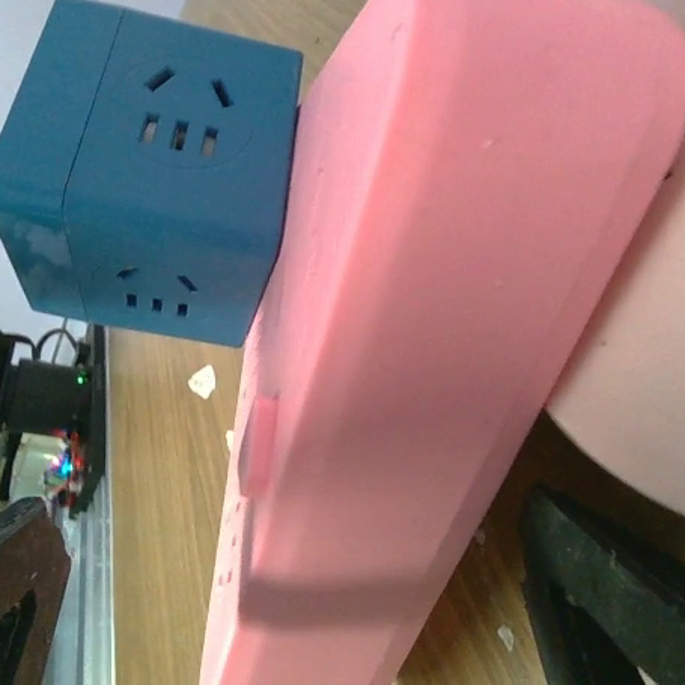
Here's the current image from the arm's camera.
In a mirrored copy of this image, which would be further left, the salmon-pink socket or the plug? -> the salmon-pink socket
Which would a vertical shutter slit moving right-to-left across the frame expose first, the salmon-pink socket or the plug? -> the salmon-pink socket
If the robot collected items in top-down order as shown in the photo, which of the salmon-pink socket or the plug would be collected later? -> the salmon-pink socket
